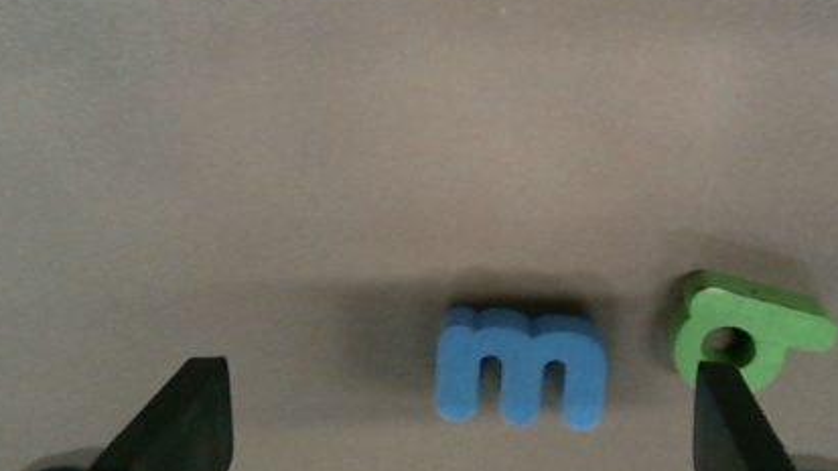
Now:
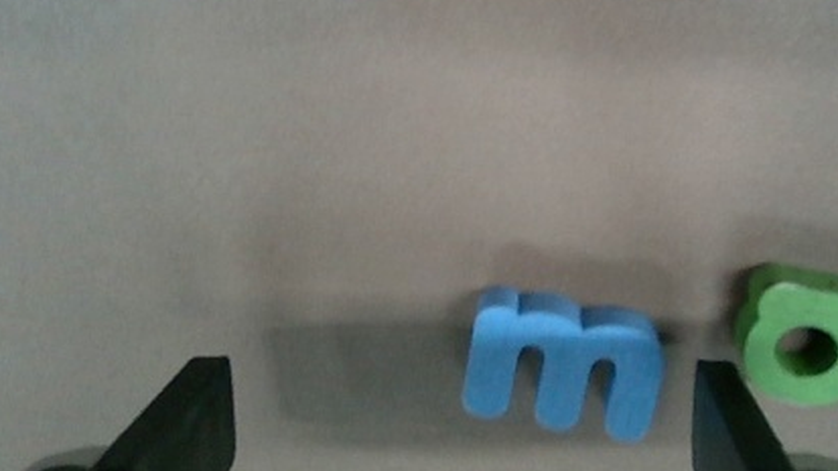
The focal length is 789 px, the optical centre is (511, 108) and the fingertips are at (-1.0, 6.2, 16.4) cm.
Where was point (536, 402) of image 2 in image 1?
[501, 403]
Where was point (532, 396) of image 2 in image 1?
[497, 398]
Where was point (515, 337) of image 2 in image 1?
[475, 350]
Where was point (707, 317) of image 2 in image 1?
[643, 319]
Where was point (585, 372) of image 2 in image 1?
[539, 374]
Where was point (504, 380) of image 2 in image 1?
[469, 388]
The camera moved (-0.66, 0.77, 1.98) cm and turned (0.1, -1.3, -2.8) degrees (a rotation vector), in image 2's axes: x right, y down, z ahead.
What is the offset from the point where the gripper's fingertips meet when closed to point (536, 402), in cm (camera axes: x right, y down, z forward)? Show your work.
Same point in image 1: (501, 403)
Lens distortion: small
Corrected for the turn = (501, 403) rotated by (-0.1, 1.3, 2.8) degrees = (504, 404)
Parallax in x = 504 - 536 = -32 px
Pixels from centre = 504 - 511 = -7 px
Depth = (focal length · move right - pixels from centre · move ahead) / parallax = (789 · (-0.66) - (-7) · 1.98) / (-32) = (-520.74 - (-13.86)) / (-32) = -506.88 / (-32) = 15.8 cm
Right of the camera = (x - centre x) · depth / focal length = (536 - 511) · 15.8 / 789 = 0.5 cm
Down from the camera = (y - centre y) · depth / focal length = (402 - 108) · 15.8 / 789 = 5.9 cm
From the fingertips = (right, down, depth) - fingertips = (0.5, 5.9, 15.8) - (-1.0, 6.2, 16.4) = (1.5, -0.3, -0.6) cm
Between the fingers? yes
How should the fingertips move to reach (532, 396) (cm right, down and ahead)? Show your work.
Same point in image 1: (497, 398)
Lens distortion: small
Corrected for the turn = (497, 398) rotated by (-0.1, 1.3, 2.8) degrees = (501, 399)
Parallax in x = 501 - 532 = -31 px
Pixels from centre = 501 - 511 = -10 px
Depth = (focal length · move right - pixels from centre · move ahead) / parallax = (789 · (-0.66) - (-10) · 1.98) / (-31) = (-520.74 - (-19.8)) / (-31) = -500.94 / (-31) = 16.2 cm
Right of the camera = (x - centre x) · depth / focal length = (532 - 511) · 16.2 / 789 = 0.4 cm
Down from the camera = (y - centre y) · depth / focal length = (396 - 108) · 16.2 / 789 = 5.9 cm
From the fingertips = (right, down, depth) - fingertips = (0.4, 5.9, 16.2) - (-1.0, 6.2, 16.4) = (1.4, -0.3, -0.2) cm
Between the fingers? yes
